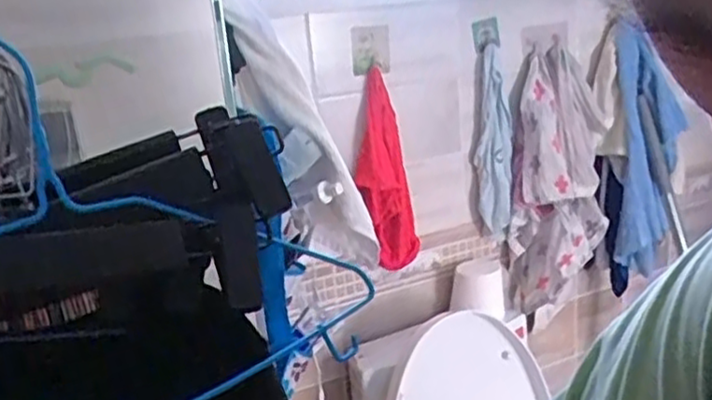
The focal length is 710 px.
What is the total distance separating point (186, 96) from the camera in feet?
3.019

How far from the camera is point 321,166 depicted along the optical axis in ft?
3.240

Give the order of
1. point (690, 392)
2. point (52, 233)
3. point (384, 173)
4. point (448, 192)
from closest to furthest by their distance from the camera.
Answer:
point (690, 392)
point (52, 233)
point (384, 173)
point (448, 192)

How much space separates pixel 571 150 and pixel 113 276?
1211 mm

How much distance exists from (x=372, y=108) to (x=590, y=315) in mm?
864

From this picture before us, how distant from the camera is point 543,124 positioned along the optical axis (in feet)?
4.741

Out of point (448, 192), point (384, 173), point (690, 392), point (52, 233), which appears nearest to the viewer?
point (690, 392)

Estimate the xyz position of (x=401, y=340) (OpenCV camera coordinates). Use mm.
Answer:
(86, 267, 1348)

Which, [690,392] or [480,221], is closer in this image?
[690,392]

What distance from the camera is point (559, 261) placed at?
1.495 meters

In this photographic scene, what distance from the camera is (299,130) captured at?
3.224 feet

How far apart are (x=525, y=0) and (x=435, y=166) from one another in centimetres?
41.0

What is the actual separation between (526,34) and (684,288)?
1.252m

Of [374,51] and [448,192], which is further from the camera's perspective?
[448,192]

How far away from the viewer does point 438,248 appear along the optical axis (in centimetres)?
150.4

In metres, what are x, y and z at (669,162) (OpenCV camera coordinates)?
(0.702, -0.085, 1.591)

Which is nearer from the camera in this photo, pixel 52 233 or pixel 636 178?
pixel 52 233

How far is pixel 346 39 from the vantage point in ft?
4.284

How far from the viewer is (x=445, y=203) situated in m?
1.481

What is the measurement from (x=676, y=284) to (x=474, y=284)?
1110 millimetres

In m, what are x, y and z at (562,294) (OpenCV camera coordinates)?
(0.454, 0.209, 1.566)

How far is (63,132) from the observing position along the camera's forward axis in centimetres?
86.1

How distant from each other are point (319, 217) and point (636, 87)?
0.906m
